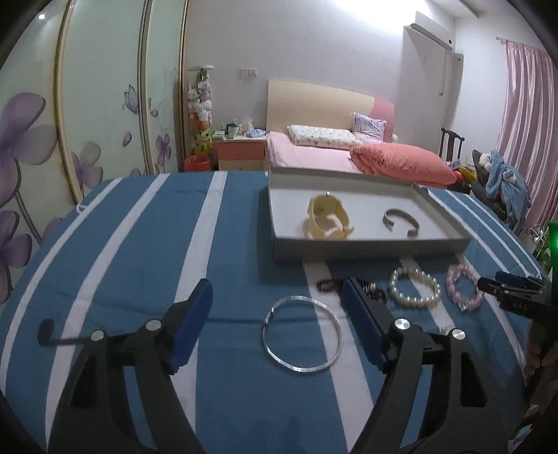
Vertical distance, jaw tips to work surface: 6 cm
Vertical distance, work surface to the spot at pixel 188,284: 0 cm
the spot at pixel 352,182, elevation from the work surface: 2 cm
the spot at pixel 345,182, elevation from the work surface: 2 cm
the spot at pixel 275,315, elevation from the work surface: 0 cm
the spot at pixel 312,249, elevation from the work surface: 2 cm
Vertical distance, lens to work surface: 17 cm
